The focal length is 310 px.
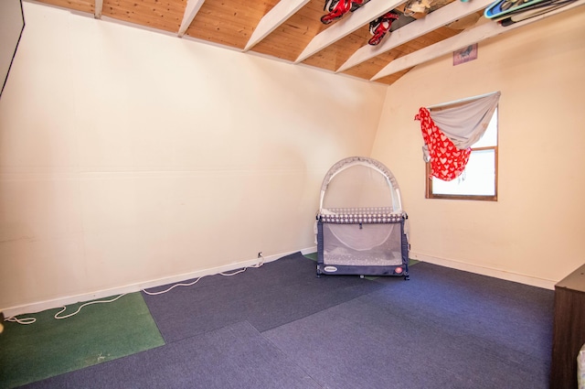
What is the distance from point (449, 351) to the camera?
2.35m

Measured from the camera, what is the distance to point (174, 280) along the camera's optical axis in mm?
3865

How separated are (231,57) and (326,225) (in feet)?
7.73

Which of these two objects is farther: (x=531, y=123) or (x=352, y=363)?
(x=531, y=123)

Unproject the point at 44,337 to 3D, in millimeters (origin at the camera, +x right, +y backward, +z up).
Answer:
(-2046, -2574, -1176)

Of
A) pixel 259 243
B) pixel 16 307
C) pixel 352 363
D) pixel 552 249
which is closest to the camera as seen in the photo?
pixel 352 363

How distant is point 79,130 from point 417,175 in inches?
173

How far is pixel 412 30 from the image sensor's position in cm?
337

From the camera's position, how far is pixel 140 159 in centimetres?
336

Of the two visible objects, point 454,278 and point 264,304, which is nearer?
point 264,304

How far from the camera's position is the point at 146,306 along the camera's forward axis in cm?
318

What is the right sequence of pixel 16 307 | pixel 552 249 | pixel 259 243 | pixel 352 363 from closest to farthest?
1. pixel 352 363
2. pixel 16 307
3. pixel 552 249
4. pixel 259 243

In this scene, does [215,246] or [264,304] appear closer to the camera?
[264,304]

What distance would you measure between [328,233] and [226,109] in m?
2.04

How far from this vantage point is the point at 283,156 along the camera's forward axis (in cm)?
441

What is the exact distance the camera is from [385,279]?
3936 millimetres

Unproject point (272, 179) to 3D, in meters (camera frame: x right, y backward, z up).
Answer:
(-0.28, -4.42, 0.21)

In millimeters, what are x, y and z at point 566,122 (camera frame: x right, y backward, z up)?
(2945, -3359, 777)

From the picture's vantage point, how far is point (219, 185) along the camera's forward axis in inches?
156

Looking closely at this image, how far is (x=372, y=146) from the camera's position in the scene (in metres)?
5.49

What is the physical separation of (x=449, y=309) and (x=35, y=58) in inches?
173

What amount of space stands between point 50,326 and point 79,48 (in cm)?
249

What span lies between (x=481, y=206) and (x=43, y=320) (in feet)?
16.4
